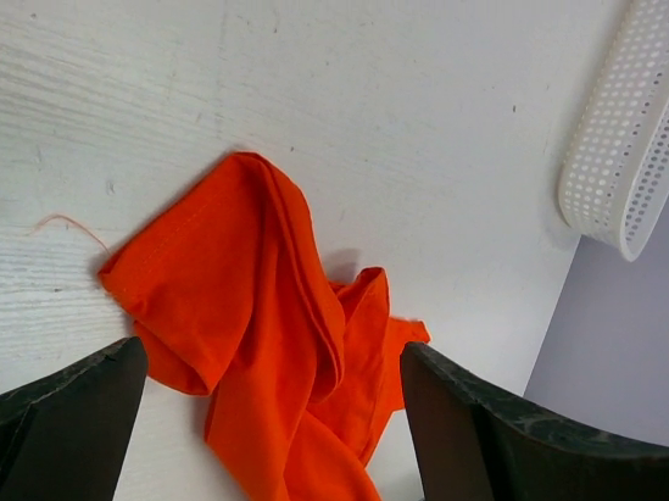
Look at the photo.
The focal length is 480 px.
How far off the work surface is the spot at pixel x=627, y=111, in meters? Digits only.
0.052
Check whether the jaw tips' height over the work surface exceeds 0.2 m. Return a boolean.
false
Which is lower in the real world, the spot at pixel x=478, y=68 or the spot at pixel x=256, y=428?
spot at pixel x=478, y=68
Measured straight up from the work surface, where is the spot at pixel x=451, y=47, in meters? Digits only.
0.000
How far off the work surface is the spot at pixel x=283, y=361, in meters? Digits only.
0.029
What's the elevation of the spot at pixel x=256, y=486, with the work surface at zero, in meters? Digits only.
0.031
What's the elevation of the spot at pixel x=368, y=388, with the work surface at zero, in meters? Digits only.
0.027
